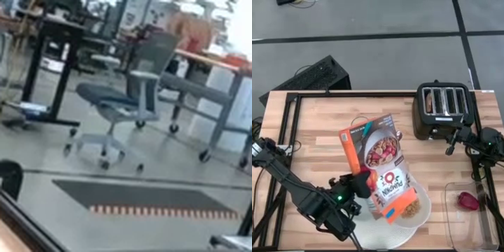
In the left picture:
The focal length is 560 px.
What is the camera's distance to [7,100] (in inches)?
208.59

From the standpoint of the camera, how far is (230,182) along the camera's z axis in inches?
218.82

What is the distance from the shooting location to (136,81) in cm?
474.5

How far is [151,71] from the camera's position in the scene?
4.83 metres

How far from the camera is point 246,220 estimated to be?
12.748 ft

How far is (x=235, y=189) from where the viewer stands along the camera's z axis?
5405 mm

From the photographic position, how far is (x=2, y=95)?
5574 mm

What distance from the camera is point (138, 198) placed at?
4244 millimetres

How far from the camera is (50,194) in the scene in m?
3.67
